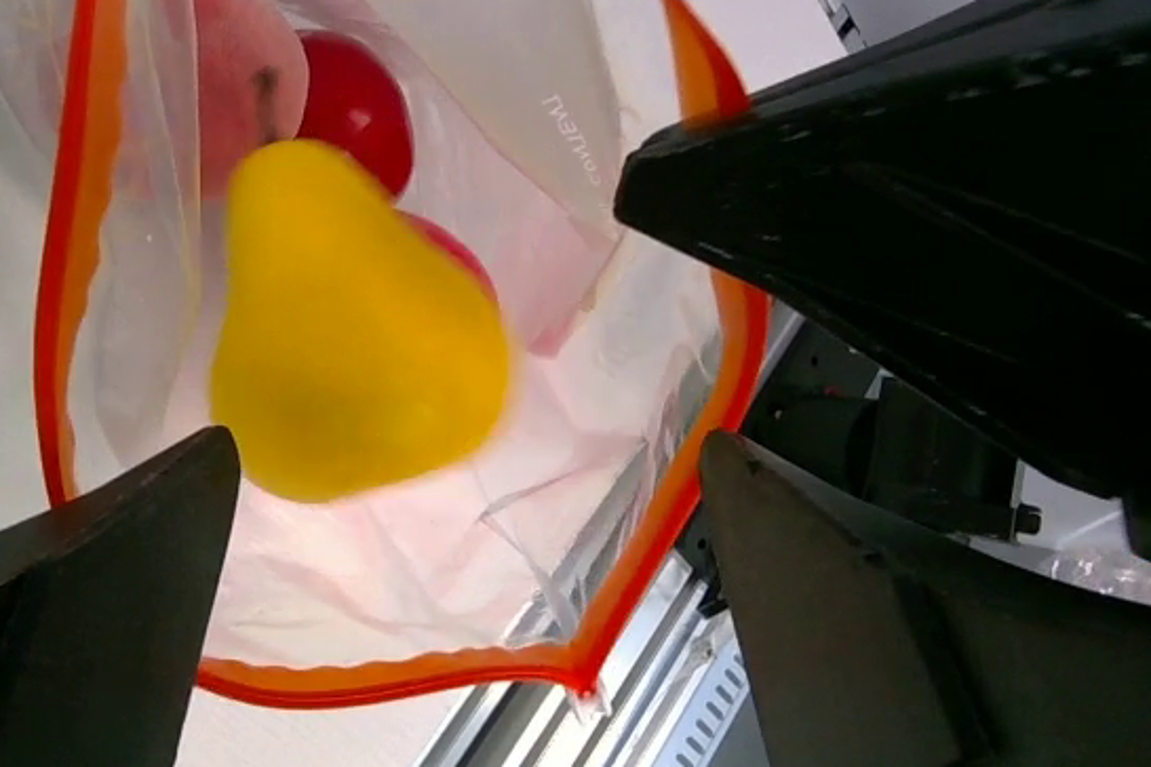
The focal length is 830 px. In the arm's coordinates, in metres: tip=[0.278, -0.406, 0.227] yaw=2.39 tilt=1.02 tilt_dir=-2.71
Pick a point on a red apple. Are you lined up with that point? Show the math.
Red apple: at (359, 110)
Going straight down, the gripper lands at: (197, 404)
Offset right in the image ~ 0.033 m
Offset up in the image ~ 0.104 m
Image right, in the arm's axes = (cos(yaw), sin(yaw)) = (cos(2.39), sin(2.39)) = (-0.731, 0.683)
Image up, in the arm's axes = (-sin(yaw), cos(yaw)) = (-0.683, -0.731)
Move = offset right * image right + offset up * image up = 0.033 * (-0.731, 0.683) + 0.104 * (-0.683, -0.731) = (-0.095, -0.053) m
Goal = tip + move = (0.278, -0.406) + (-0.095, -0.053) = (0.183, -0.459) m
Distance to move = sqrt((-0.095)**2 + (-0.053)**2) = 0.109 m
Lined up (within 0.02 m)? 0.109 >= 0.02, so no
